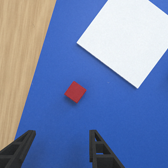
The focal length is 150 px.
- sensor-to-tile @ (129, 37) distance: 20.6 centimetres
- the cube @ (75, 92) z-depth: 19.4 centimetres
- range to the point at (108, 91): 21.4 centimetres
